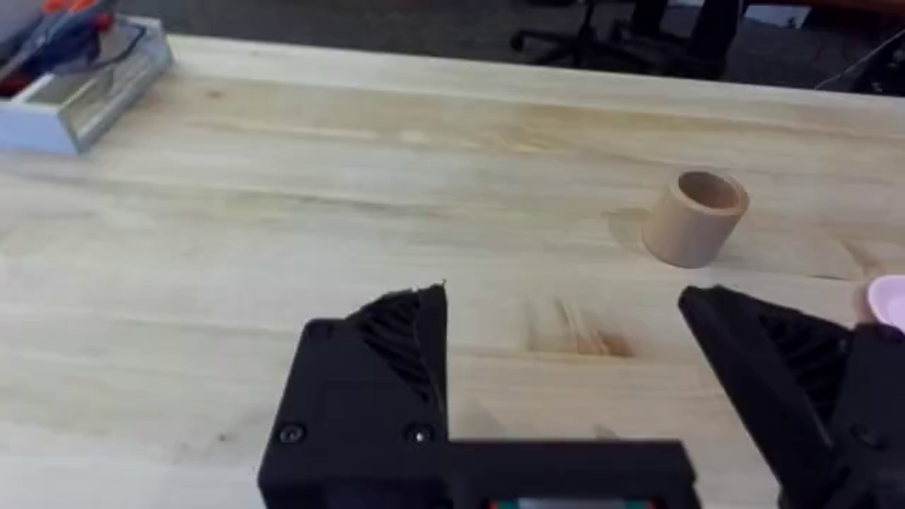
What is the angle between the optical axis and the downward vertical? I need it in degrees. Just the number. 43
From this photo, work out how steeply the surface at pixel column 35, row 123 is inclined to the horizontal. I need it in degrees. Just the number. 88
